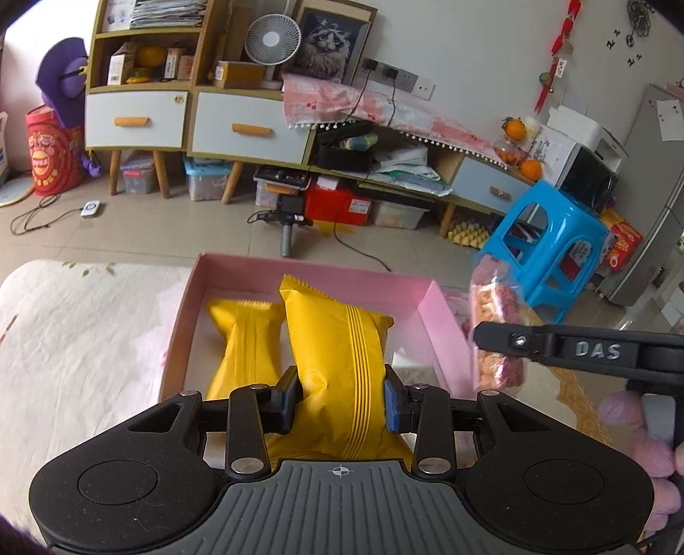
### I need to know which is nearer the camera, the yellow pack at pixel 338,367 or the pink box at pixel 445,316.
The yellow pack.

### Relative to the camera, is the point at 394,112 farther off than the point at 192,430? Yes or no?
Yes.

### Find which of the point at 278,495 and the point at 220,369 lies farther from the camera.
The point at 220,369.

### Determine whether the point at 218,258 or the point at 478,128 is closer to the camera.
The point at 218,258.

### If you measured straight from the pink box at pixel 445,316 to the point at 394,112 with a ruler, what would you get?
~87.7 centimeters.

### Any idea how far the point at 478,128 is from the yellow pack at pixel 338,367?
~147.0 centimeters.

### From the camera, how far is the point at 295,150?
~93.8 centimeters.

